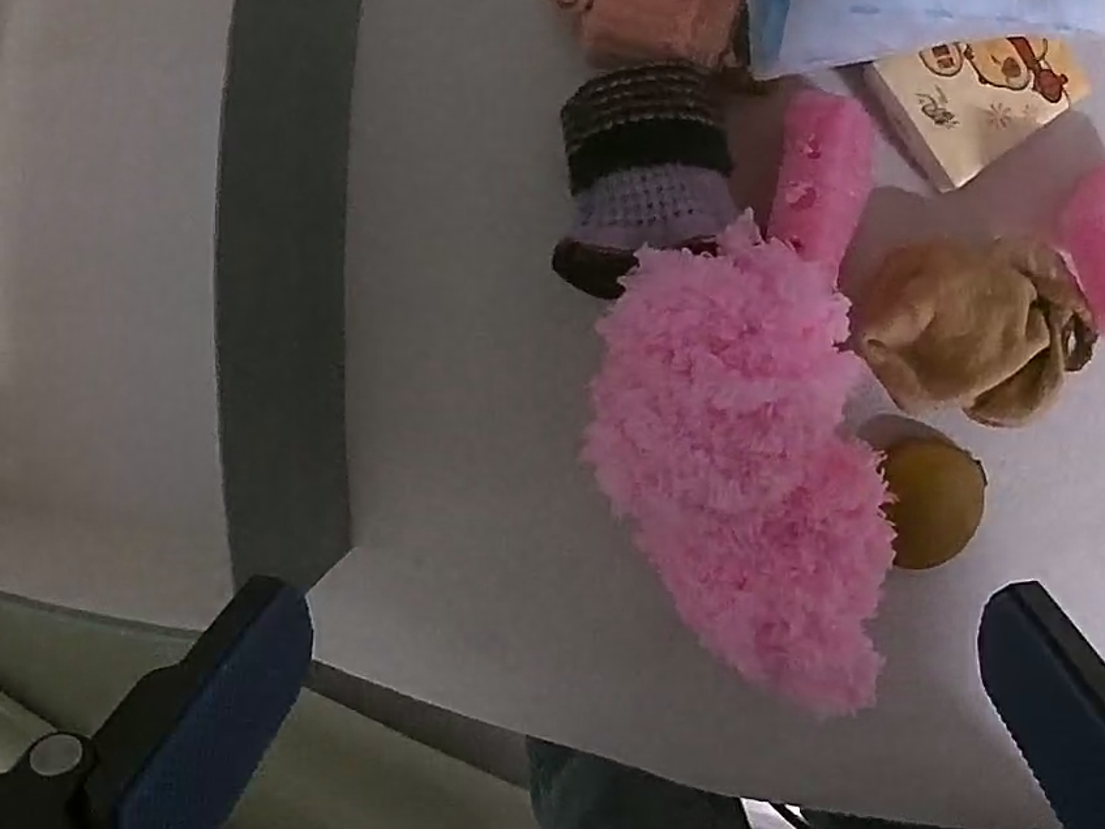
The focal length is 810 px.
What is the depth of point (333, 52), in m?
0.25
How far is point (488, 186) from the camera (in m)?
0.27
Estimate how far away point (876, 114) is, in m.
0.27
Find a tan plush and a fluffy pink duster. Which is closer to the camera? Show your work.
Tan plush: pixel (984, 329), depth ≈ 24.0 cm
Fluffy pink duster: pixel (737, 477), depth ≈ 20.1 cm
Depths: 20.1 < 24.0
Closer: fluffy pink duster
